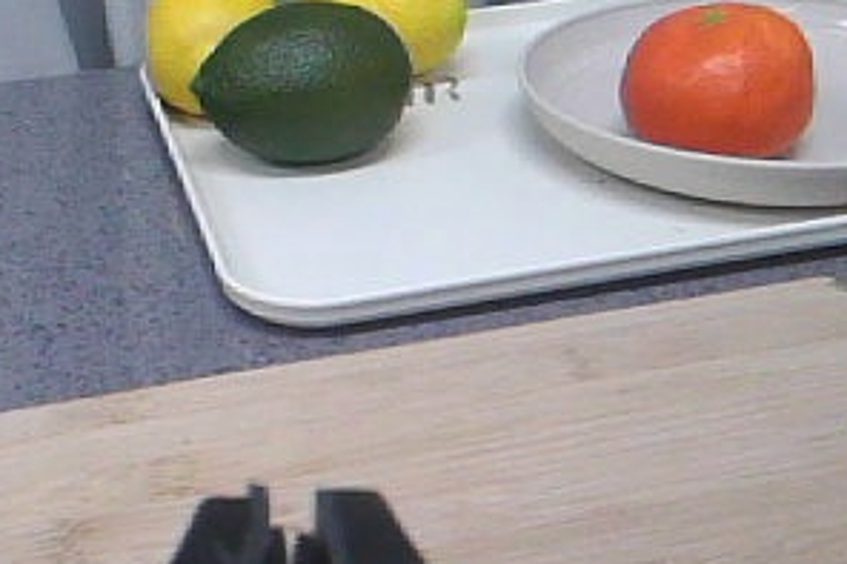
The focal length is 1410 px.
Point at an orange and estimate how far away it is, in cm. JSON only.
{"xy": [716, 75], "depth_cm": 51.6}
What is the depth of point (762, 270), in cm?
48.6
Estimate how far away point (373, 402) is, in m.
0.393
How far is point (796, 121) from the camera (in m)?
0.522
